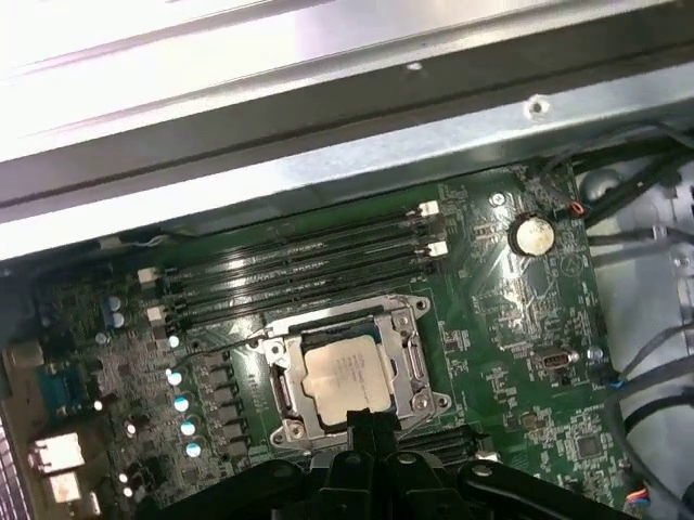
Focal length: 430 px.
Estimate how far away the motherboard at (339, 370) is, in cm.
23.5
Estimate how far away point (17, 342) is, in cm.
21.4
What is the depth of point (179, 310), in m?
0.23
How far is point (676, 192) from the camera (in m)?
0.24
